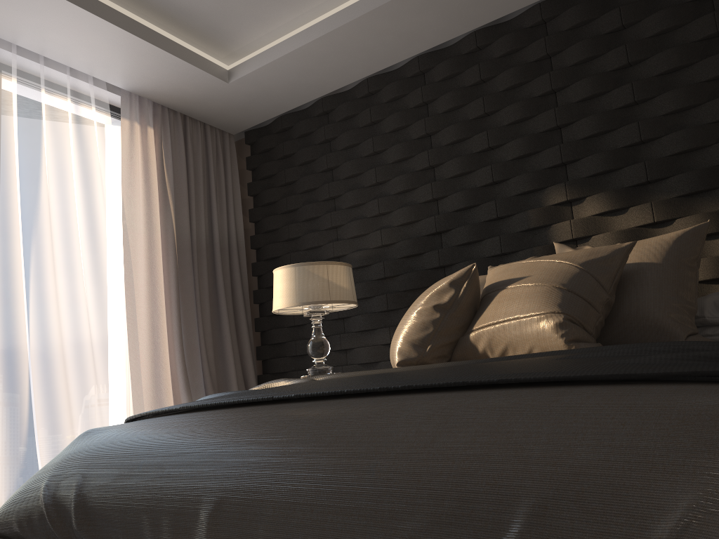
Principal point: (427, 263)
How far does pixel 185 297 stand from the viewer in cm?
395

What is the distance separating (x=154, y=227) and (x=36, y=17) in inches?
50.7

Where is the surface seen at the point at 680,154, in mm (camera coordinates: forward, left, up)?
(2855, -1168, 502)

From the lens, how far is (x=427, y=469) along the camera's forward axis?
931 mm

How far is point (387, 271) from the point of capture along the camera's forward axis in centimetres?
373

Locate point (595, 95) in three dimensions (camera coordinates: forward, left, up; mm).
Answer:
(3088, -839, 842)

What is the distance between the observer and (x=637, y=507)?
29.3 inches

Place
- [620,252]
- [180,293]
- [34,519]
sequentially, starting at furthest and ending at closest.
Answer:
[180,293] > [620,252] > [34,519]

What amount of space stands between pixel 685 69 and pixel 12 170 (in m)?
3.32

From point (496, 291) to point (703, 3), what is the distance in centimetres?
178

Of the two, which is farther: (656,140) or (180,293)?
(180,293)

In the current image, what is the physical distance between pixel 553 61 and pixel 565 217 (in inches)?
33.3

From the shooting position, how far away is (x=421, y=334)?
7.24 feet

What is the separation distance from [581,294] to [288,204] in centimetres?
270

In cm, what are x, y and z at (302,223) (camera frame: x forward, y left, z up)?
(421, 85, 27)

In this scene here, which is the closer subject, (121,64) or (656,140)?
(656,140)

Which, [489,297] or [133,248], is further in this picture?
[133,248]

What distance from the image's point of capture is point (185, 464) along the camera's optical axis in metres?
1.26

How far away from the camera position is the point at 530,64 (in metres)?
3.31

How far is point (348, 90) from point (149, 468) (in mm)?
3186

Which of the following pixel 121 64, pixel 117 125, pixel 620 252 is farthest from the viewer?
pixel 117 125

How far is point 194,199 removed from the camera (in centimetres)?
416

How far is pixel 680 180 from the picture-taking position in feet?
9.25
